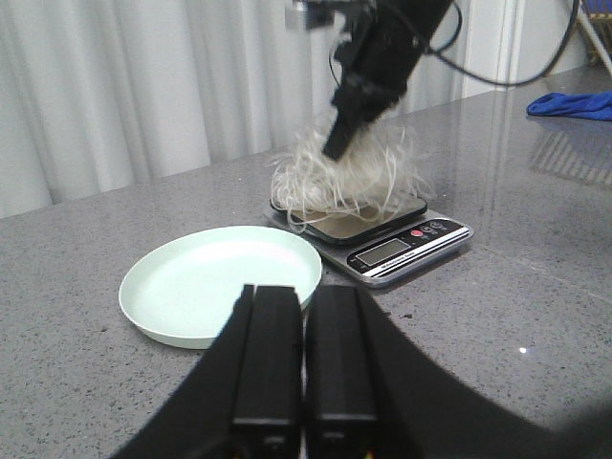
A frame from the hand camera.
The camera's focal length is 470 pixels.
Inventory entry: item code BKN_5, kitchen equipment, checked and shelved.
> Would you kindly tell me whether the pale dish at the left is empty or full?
It is empty.
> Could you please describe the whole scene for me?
A pale oval dish sits on a speckled grey surface beside a digital scale, which has a tray holding a tangle of pale, stringy material. A dark, blurry shape reaches in from above, and another dark shape rises from the bottom edge. White panels stand behind the surface, and a bright blue item lies in the far right background.
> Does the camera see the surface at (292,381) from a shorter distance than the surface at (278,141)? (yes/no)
Yes.
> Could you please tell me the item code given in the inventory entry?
The item code is BKN_5.
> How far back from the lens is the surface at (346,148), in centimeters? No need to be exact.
From where the picture was taken, the surface at (346,148) is about 45 centimeters away.
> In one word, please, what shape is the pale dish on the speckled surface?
Oval
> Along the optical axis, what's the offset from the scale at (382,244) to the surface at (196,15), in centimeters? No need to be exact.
The surface at (196,15) sits deeper in the scene than the scale at (382,244), by 28 centimeters.
